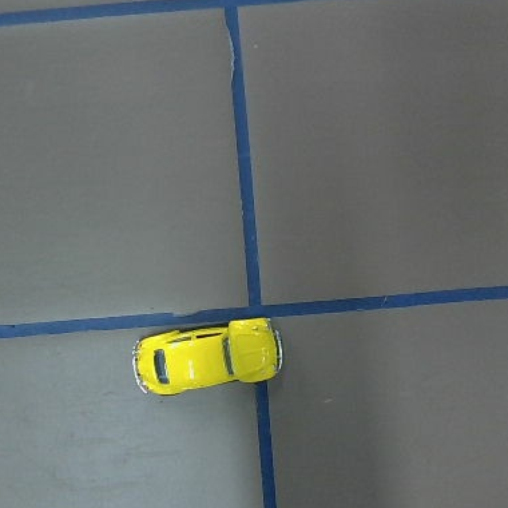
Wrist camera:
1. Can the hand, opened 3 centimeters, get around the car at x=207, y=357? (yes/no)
no
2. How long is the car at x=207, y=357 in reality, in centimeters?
~11 centimeters
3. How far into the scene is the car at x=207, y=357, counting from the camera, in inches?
~17 inches
